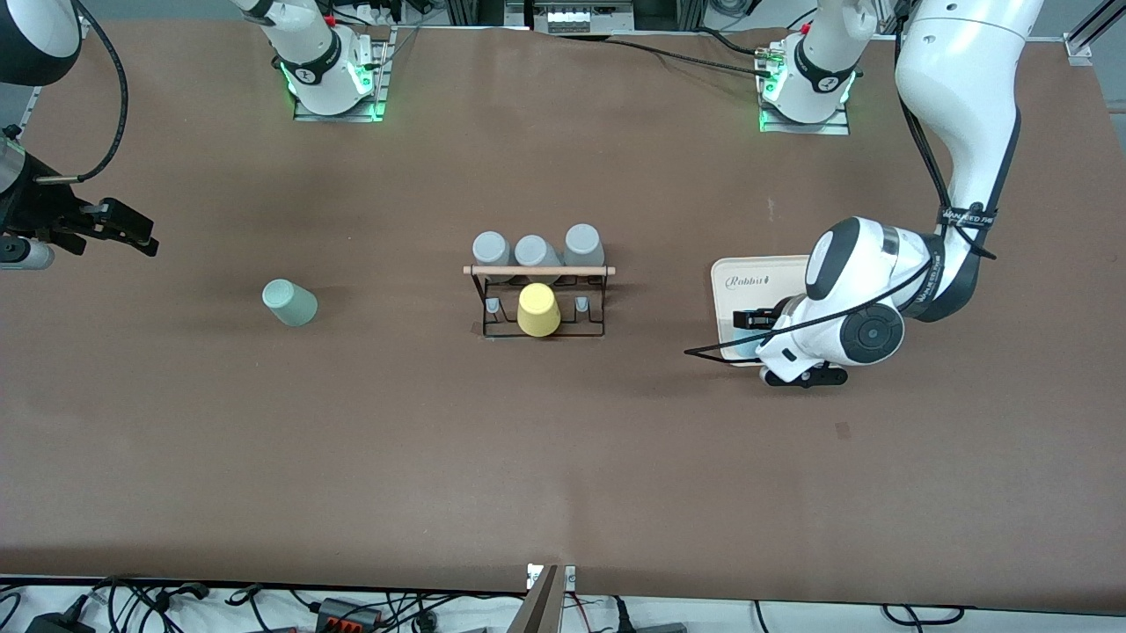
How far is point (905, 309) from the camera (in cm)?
68.5
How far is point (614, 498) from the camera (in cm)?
100.9
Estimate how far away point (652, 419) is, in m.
1.056
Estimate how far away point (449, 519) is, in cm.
99.9
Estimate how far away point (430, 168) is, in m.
1.231
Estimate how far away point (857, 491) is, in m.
1.010
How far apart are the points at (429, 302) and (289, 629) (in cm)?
60.4
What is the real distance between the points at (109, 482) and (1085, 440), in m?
1.756
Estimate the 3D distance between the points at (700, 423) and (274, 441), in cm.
77.7
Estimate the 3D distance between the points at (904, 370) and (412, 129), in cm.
111.8
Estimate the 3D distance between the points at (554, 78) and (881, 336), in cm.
94.4
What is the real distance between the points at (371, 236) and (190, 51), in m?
0.665
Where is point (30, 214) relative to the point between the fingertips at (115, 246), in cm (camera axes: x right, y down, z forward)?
2.3, -1.6, -14.1
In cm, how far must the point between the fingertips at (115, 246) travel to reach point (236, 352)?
40.9
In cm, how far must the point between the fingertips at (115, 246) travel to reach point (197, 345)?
42.7
